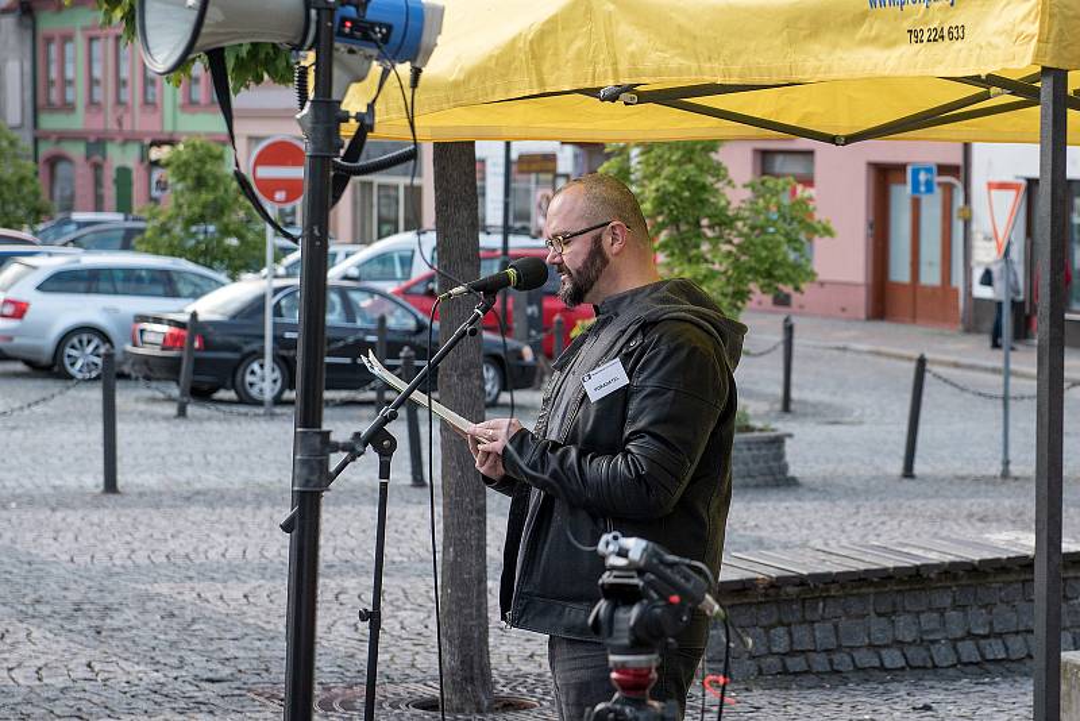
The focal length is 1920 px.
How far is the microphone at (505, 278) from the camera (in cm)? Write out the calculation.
Edges: (441, 295), (545, 283)
Real size parallel to the image plane ≈ 25.2 cm
Size in pixels = √((545 - 441)² + (295 - 283)²) = 105 px
Depth = focal length · real size / size in pixels = 1920 · 25.2 / 105 = 460.8 cm
